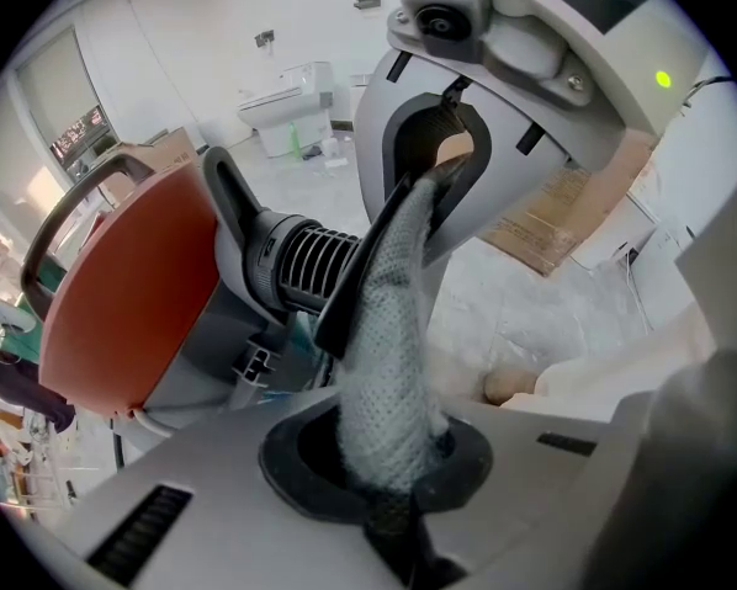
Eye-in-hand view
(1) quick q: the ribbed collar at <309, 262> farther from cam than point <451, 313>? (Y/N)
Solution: N
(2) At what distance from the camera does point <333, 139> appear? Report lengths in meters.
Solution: 0.982 m
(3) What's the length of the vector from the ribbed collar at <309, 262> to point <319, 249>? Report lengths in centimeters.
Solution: 0.8 cm
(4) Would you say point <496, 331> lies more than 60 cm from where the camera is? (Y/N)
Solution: N
